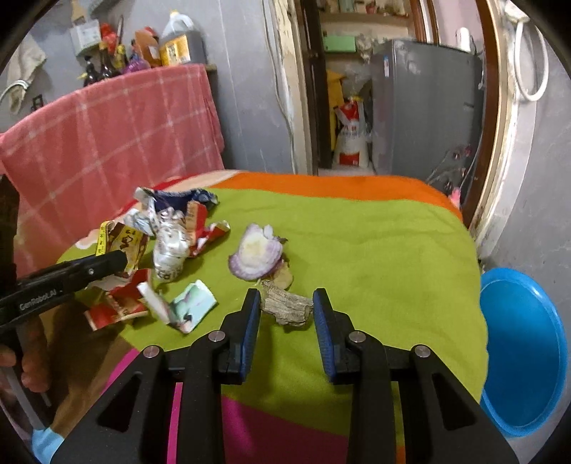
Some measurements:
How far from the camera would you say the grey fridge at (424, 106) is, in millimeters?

687 mm.

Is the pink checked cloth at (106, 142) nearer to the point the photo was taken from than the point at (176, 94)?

Yes.

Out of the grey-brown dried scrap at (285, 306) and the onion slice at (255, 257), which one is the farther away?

The onion slice.

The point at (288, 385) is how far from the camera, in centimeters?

9.6 cm.

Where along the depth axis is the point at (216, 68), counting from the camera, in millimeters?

503 mm.

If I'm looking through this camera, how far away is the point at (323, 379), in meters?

0.095 m.

